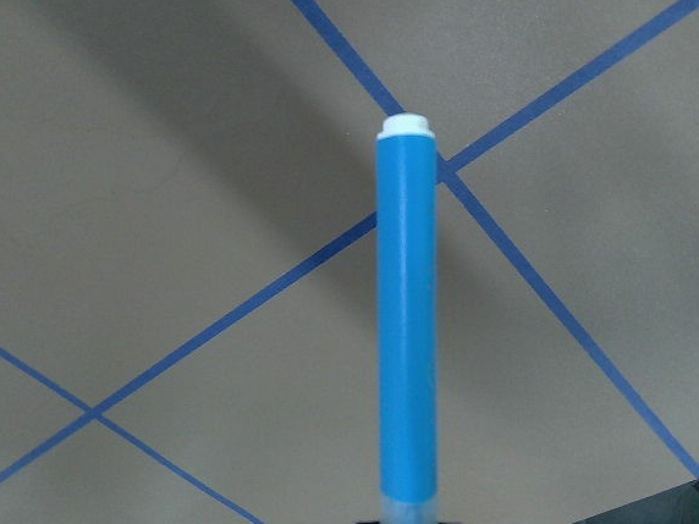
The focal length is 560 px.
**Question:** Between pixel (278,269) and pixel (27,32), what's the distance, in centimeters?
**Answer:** 21.5

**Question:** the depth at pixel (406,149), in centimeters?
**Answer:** 12.7

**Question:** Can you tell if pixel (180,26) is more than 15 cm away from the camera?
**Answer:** yes

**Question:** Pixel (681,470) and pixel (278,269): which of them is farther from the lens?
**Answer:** pixel (681,470)

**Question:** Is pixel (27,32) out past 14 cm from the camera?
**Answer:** yes

